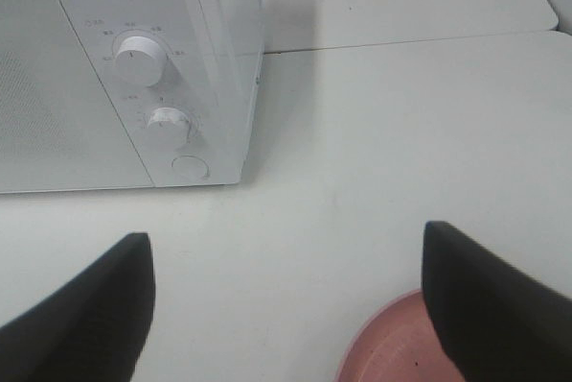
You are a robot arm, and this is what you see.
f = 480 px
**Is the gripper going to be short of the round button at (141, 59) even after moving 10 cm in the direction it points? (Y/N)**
Y

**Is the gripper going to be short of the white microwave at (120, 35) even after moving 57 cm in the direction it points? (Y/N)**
N

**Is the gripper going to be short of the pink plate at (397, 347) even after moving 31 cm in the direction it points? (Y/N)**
N

